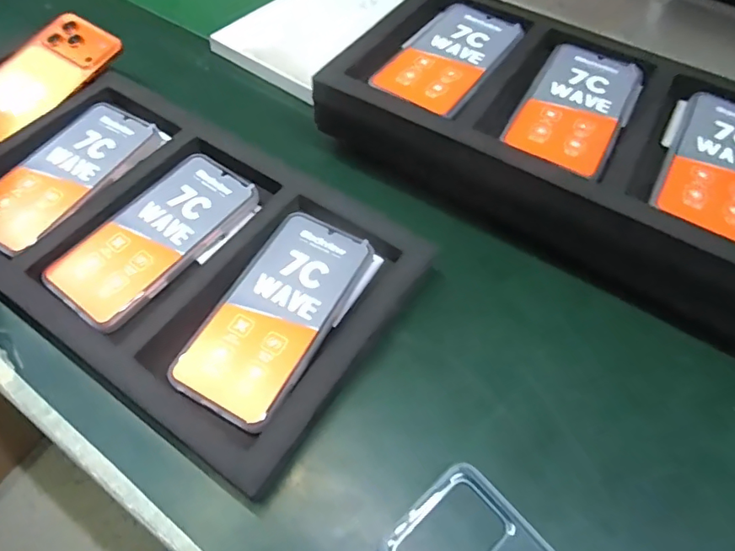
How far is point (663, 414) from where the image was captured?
36.0 cm

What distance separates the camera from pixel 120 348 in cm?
32.9

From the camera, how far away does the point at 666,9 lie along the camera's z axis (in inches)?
27.61

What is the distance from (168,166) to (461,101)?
0.834ft

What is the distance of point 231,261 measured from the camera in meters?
0.375

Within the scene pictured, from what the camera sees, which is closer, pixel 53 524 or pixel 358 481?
pixel 358 481

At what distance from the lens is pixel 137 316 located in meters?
0.356

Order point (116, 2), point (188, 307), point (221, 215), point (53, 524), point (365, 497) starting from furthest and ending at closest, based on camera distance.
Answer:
point (53, 524) > point (116, 2) > point (221, 215) > point (188, 307) > point (365, 497)

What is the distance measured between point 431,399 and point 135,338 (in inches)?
8.19

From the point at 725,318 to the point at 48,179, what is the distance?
0.533 meters

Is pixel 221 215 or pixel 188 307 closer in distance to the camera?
pixel 188 307

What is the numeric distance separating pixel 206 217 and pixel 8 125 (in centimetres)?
22.2

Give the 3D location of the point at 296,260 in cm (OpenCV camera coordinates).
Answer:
(-5.5, -1.1, 38.2)

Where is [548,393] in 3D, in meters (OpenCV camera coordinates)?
(0.127, 0.083, 0.365)

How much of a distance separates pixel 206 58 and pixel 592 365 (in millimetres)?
489

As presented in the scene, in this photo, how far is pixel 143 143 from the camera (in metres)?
0.442

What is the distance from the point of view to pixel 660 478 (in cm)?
33.4

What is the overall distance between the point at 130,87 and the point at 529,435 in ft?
1.519

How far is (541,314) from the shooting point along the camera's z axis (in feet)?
1.299

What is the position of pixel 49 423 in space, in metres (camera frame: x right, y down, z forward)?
(-0.215, 0.100, 0.326)

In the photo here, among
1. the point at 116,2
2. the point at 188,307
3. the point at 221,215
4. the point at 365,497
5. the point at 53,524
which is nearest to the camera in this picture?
the point at 365,497

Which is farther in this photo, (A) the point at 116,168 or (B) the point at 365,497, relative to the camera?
(A) the point at 116,168

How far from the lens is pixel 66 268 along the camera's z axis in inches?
14.42
